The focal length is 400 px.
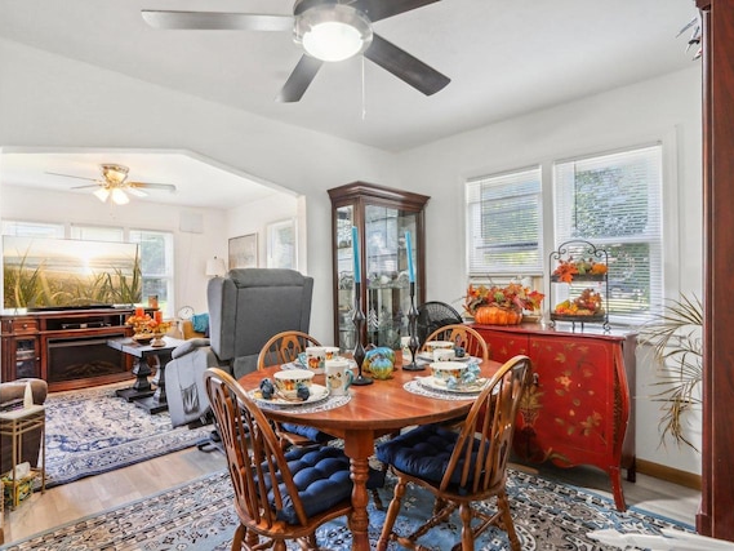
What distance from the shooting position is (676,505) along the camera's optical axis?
7.45 feet

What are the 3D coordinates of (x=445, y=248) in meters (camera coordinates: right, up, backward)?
(0.73, 0.25, -3.77)

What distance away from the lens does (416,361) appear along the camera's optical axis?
7.17 ft

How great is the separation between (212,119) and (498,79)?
199 cm

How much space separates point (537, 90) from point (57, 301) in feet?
19.0

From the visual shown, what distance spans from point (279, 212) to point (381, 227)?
286 cm

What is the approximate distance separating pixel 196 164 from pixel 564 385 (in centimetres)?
408

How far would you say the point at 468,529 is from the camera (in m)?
1.53

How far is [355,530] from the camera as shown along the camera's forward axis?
4.67 ft

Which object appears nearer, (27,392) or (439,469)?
(439,469)

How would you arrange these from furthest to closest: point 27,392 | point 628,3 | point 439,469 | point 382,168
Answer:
1. point 382,168
2. point 27,392
3. point 628,3
4. point 439,469

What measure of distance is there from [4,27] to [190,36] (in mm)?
893

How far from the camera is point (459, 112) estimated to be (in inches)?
125

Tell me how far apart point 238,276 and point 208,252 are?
4.69 m

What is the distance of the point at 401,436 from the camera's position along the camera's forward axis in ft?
6.15

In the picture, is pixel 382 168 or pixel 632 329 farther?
pixel 382 168

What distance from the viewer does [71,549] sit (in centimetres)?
185

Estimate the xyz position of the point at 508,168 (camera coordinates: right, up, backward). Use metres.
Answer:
(1.17, 0.88, -3.33)

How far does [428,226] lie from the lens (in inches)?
154

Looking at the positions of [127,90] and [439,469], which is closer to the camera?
[439,469]

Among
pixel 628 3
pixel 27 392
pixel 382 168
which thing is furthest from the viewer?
pixel 382 168

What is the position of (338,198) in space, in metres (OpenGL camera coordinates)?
(-0.25, 0.68, -3.52)

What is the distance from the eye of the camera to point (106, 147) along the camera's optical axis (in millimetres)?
2363
